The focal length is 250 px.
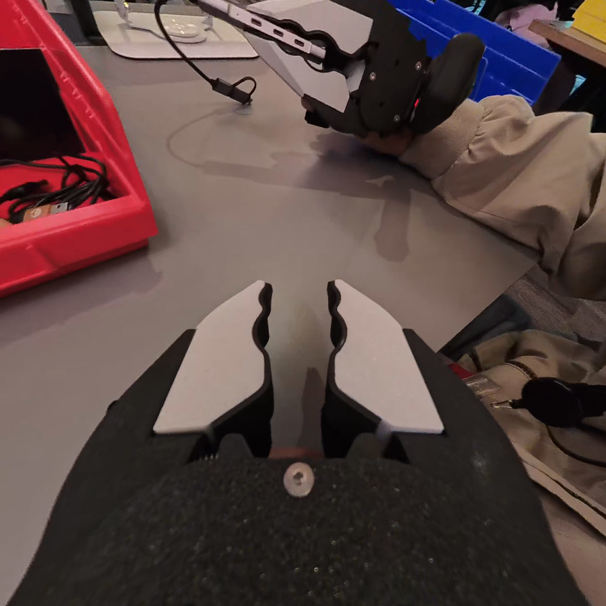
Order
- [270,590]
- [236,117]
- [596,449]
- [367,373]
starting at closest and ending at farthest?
1. [270,590]
2. [367,373]
3. [596,449]
4. [236,117]

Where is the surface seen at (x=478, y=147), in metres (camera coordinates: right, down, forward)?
(0.186, -0.165, 0.270)

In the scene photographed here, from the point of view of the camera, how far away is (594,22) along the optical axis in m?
1.153

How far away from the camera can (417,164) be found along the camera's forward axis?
0.315 metres

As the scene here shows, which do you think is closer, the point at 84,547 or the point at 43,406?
the point at 84,547

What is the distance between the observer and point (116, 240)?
16.6 cm

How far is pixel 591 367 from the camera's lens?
257mm

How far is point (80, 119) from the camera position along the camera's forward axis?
189mm

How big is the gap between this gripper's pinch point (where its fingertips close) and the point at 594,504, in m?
0.223

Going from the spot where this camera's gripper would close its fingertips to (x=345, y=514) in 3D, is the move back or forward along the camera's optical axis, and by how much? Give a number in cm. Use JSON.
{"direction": "back", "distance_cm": 9.9}

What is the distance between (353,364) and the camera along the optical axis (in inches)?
3.10

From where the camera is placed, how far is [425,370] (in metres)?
0.077

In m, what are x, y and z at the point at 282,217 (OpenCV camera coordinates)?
(-0.020, -0.084, 0.251)

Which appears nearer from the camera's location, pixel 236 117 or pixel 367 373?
pixel 367 373

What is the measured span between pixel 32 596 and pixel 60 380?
0.489ft

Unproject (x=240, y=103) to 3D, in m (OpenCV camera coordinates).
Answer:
(-0.085, -0.271, 0.346)

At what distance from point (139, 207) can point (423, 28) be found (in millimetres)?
557

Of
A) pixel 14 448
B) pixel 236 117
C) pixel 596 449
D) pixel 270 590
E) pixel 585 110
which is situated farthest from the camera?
pixel 585 110

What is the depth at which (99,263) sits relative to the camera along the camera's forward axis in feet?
0.628

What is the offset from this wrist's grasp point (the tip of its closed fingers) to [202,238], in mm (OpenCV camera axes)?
(-86, -46, 77)

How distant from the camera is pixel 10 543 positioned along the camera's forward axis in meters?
0.115

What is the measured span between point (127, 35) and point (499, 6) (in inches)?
90.31

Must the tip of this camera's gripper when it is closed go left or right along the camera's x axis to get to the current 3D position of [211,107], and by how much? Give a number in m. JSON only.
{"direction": "left", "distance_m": 0.116}

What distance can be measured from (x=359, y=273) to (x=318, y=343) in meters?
0.082

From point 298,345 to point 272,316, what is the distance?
0.098 feet

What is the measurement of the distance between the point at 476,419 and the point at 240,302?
0.287 ft

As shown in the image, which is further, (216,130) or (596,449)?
(216,130)
